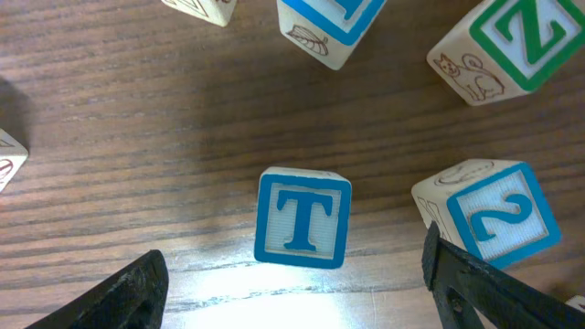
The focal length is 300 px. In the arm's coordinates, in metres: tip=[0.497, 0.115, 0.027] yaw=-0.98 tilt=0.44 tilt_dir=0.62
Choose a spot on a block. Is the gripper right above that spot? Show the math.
Block: at (303, 196)
Going straight down, the gripper lands at: (289, 269)
Offset right in the image: about 0.005 m
Offset up in the image: about 0.025 m
Image right, in the arm's axes = (cos(yaw), sin(yaw)) = (cos(-0.98), sin(-0.98)) = (0.557, -0.830)
Image up, in the arm's axes = (-sin(yaw), cos(yaw)) = (0.830, 0.557)
Move = offset right * image right + offset up * image up = 0.005 * (0.557, -0.830) + 0.025 * (0.830, 0.557) = (0.024, 0.010) m
Goal = tip + move = (0.497, 0.115) + (0.024, 0.010) = (0.521, 0.125) m
Length of the move = sqrt(0.024^2 + 0.010^2) = 0.026 m
Lined up (within 0.02 m)? 0.026 >= 0.02, so no
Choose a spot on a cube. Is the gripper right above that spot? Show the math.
Cube: at (482, 199)
Going straight down, the gripper lands at: (289, 269)
Offset right in the image: about 0.062 m
Offset up in the image: about 0.023 m
Image right, in the arm's axes = (cos(yaw), sin(yaw)) = (cos(-0.98), sin(-0.98)) = (0.557, -0.830)
Image up, in the arm's axes = (-sin(yaw), cos(yaw)) = (0.830, 0.557)
Move = offset right * image right + offset up * image up = 0.062 * (0.557, -0.830) + 0.023 * (0.830, 0.557) = (0.054, -0.039) m
Goal = tip + move = (0.497, 0.115) + (0.054, -0.039) = (0.551, 0.076) m
Length of the move = sqrt(0.054^2 + (-0.039)^2) = 0.067 m
Lined up (within 0.02 m)? 0.067 >= 0.02, so no
